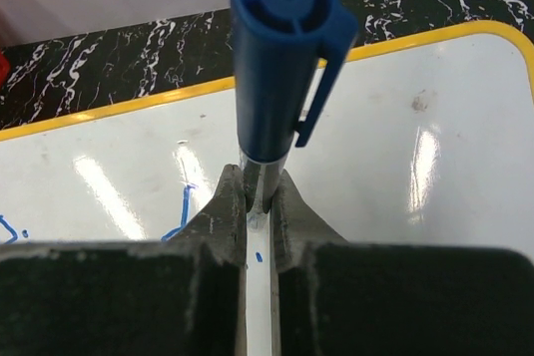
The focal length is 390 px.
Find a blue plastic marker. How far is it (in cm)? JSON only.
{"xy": [292, 22], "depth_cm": 4.7}
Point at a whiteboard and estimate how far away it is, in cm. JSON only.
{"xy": [432, 150], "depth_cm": 18.2}
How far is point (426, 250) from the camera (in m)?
0.035
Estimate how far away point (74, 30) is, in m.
0.669
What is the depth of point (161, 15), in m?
0.630
